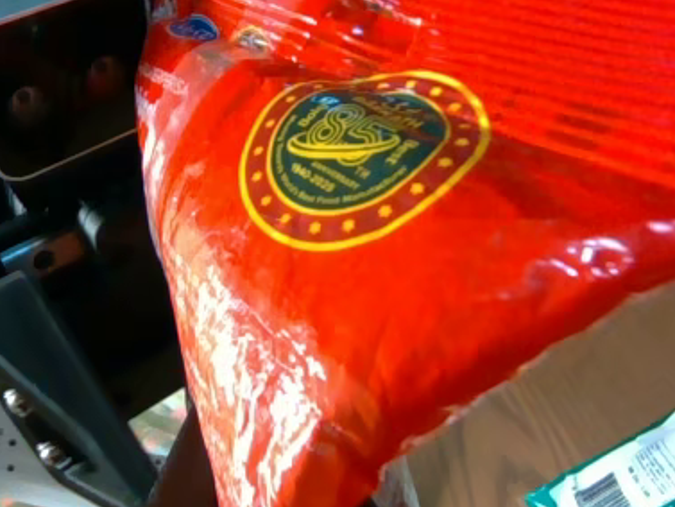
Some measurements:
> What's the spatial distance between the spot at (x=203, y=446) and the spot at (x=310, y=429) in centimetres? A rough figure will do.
2
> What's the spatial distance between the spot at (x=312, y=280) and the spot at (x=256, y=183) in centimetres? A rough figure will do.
2
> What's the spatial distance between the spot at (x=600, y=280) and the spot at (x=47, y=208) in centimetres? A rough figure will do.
14
